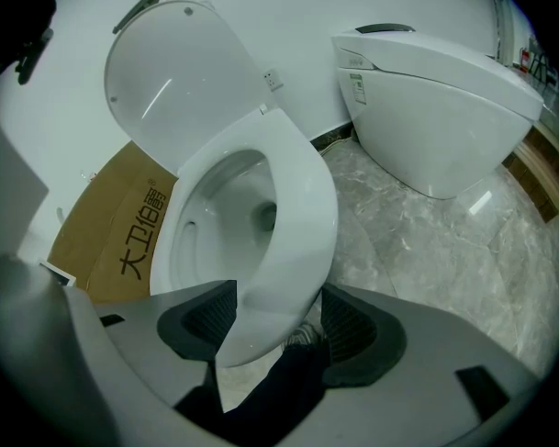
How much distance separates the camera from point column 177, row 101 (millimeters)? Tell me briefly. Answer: Depth: 199 millimetres.
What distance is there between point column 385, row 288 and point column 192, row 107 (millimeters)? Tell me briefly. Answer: Around 709 millimetres, point to point.
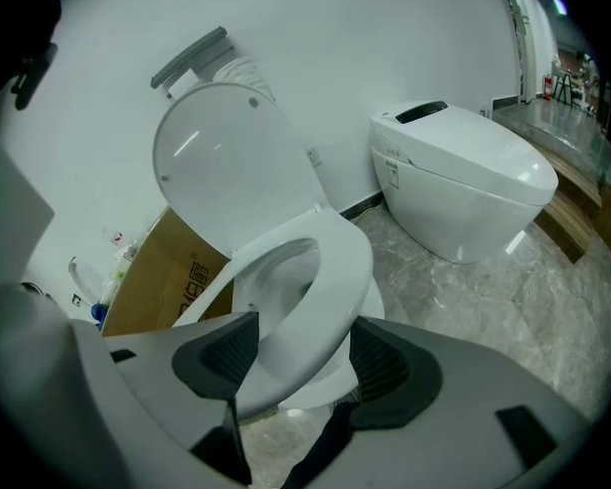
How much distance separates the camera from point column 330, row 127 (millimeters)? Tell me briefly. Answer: Depth: 529 millimetres.
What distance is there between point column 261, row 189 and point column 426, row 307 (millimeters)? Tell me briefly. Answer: Around 689 millimetres, point to point.
